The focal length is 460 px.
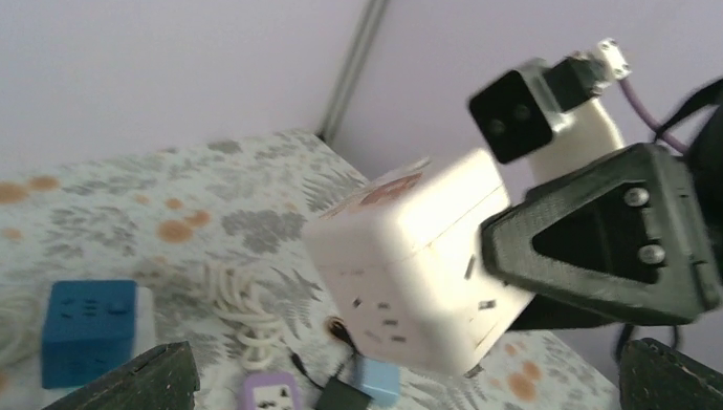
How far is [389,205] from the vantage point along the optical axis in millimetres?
133

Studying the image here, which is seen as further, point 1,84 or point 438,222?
point 1,84

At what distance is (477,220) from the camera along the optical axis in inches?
5.57

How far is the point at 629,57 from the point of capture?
586 mm

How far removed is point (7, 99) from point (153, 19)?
6.89 inches

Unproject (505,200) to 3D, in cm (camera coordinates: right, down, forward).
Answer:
(4.9, -0.1, 15.1)

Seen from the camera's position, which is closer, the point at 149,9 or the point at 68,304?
the point at 68,304

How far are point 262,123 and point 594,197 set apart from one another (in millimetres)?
724

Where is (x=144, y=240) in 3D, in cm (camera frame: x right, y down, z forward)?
(-25.5, 4.2, 55.3)

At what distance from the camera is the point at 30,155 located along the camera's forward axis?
0.565m

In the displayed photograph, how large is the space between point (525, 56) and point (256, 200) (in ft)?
1.515

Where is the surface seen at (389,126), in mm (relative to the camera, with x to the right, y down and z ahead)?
(55, -149, 861)

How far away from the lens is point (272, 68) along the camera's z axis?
2.452ft

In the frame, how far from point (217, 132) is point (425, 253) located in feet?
2.254

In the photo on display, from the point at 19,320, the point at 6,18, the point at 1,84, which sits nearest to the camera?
the point at 19,320

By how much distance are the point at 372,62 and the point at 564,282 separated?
0.767 meters

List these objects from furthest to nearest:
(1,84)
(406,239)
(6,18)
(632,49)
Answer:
1. (632,49)
2. (1,84)
3. (6,18)
4. (406,239)

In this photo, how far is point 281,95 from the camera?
803 mm

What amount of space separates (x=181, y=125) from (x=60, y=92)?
6.84 inches

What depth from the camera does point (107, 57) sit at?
0.550 meters

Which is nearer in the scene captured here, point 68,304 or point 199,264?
point 68,304

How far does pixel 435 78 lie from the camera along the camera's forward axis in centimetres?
77.5

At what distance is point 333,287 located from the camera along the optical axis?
0.159 m
